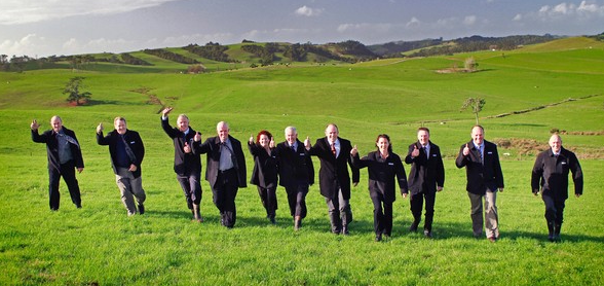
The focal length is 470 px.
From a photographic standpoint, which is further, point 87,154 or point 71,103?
point 71,103

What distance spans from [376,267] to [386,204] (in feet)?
8.87

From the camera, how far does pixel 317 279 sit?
8.40 metres

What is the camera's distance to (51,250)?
30.7 feet

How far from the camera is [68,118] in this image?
40183 mm

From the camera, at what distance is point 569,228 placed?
501 inches

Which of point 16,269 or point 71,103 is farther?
point 71,103

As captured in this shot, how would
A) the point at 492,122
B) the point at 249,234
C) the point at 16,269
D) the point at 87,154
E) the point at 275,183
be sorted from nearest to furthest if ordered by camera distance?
1. the point at 16,269
2. the point at 249,234
3. the point at 275,183
4. the point at 87,154
5. the point at 492,122

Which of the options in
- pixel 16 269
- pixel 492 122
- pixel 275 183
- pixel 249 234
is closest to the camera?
pixel 16 269

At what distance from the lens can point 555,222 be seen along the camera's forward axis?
11356 millimetres

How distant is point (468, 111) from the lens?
69990mm

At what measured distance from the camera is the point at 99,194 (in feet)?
53.8

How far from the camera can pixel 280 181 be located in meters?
13.0

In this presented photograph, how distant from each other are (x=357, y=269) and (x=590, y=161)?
30.2 metres

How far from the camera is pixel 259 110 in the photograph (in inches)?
2797

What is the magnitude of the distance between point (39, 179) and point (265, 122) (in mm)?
28341

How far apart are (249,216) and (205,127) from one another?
30807 millimetres

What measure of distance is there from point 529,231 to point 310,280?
276 inches

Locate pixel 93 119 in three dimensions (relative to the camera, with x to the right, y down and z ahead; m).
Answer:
(-18.20, -2.02, 41.15)

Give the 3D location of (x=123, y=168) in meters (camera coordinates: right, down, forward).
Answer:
(-4.97, 0.70, 13.11)

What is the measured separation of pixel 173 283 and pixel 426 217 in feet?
21.1

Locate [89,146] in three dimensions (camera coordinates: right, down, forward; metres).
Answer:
(-15.06, 0.26, 33.41)
